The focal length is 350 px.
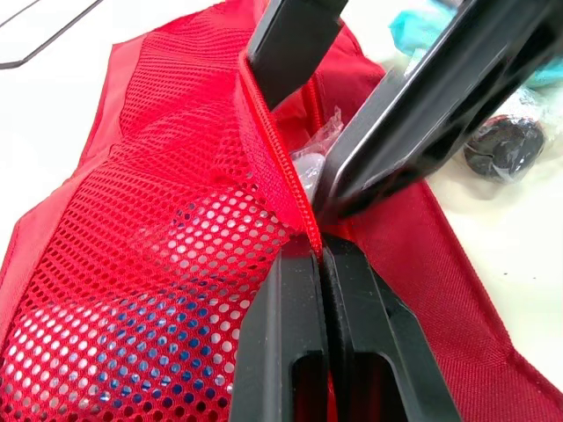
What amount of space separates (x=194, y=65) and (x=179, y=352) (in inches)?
6.30

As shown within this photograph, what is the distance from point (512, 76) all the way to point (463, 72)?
0.037 feet

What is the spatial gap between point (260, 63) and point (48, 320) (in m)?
0.11

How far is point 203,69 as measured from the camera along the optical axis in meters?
0.19

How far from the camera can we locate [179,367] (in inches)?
3.60

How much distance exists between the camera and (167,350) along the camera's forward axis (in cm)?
9.5

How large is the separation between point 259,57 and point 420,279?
9.3cm

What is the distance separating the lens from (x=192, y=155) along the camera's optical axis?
14.4cm

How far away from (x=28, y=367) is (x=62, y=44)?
0.37 meters

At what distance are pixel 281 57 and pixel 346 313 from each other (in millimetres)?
95

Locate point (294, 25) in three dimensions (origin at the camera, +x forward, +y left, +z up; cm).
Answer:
(11.6, -0.4, 6.4)

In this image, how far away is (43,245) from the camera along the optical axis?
0.14 metres

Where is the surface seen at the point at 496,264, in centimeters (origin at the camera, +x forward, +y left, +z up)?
(11.4, -7.1, -1.7)

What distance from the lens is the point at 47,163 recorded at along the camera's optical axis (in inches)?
8.04

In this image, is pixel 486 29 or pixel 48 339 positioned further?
pixel 48 339

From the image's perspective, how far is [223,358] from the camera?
0.09 meters

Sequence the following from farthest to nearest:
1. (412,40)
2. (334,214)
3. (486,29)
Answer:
(412,40) → (334,214) → (486,29)

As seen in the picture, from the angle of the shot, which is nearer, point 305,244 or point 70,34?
point 305,244

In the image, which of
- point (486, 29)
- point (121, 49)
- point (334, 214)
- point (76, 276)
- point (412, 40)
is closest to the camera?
point (486, 29)

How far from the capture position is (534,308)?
102 millimetres

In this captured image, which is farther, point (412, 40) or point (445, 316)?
point (412, 40)

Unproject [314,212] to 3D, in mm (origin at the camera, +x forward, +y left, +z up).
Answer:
(98, -9, 0)

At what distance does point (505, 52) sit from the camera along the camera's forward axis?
6.5 cm
